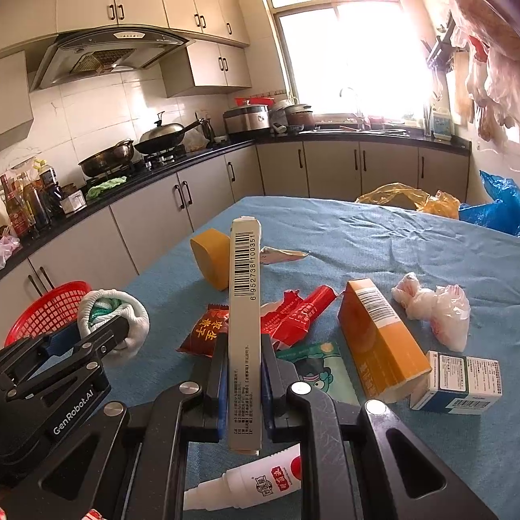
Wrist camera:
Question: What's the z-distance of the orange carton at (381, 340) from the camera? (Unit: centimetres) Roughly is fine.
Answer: 15 centimetres or so.

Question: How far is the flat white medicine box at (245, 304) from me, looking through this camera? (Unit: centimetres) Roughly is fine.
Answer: I'd estimate 11 centimetres.

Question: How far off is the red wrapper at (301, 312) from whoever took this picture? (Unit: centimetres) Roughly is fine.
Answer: I'd estimate 18 centimetres.

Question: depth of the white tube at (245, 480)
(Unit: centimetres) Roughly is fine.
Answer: I'd say 10 centimetres.

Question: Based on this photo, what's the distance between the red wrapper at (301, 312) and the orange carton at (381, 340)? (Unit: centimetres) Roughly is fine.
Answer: 7 centimetres

